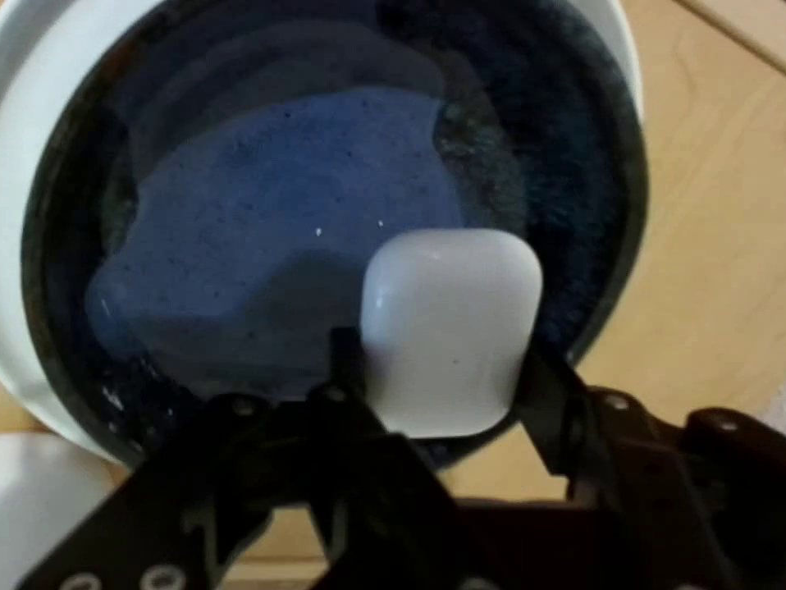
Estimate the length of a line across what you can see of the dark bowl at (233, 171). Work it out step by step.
Real size ≈ 18.5 cm
Edges: (21, 263), (636, 116)
Size in pixels = √((636 - 21)² + (263 - 116)²) = 632 px
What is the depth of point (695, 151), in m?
0.278
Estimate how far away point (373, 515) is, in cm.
8.6
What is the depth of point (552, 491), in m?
0.426
